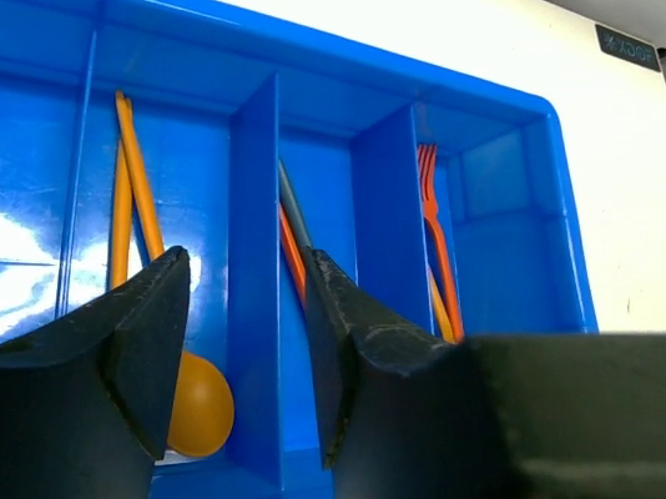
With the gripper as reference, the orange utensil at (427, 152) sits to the right.
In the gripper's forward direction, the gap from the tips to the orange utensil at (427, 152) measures 14.4 cm.
